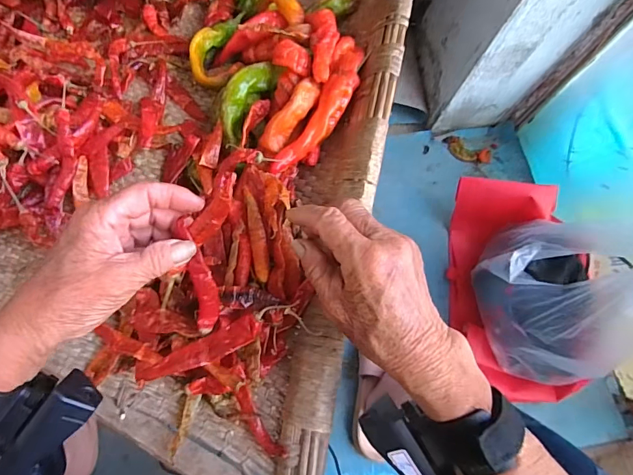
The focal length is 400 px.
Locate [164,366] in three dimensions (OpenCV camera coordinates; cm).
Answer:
(-11.7, 9.7, 29.7)

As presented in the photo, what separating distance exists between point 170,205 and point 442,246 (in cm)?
70.2

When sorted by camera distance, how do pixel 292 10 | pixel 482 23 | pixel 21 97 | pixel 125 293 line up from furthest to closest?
1. pixel 482 23
2. pixel 292 10
3. pixel 21 97
4. pixel 125 293

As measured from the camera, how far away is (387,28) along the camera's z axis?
41.4 cm

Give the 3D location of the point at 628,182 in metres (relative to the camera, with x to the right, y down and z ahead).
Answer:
(0.569, -0.104, 0.791)

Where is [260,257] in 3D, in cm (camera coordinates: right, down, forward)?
(-5.0, 1.7, 34.5)

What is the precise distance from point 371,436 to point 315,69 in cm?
32.1

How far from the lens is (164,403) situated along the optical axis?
12.67 inches

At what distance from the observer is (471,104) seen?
3.066 feet

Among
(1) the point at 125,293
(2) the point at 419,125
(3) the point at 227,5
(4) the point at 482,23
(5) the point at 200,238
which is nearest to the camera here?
(1) the point at 125,293

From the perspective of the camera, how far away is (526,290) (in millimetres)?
634

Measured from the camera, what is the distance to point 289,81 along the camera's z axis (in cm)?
39.7

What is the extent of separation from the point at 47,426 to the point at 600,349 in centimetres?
71.4

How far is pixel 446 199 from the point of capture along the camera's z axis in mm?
952

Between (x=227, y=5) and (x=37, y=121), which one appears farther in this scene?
(x=227, y=5)

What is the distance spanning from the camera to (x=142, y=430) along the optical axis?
1.025ft

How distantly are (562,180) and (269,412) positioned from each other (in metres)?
0.862

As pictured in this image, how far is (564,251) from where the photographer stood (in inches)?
25.31

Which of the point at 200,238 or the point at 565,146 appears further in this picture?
the point at 565,146

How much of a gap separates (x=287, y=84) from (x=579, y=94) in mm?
725

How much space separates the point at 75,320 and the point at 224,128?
0.242 m

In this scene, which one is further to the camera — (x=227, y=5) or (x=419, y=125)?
(x=419, y=125)

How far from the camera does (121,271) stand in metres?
0.235
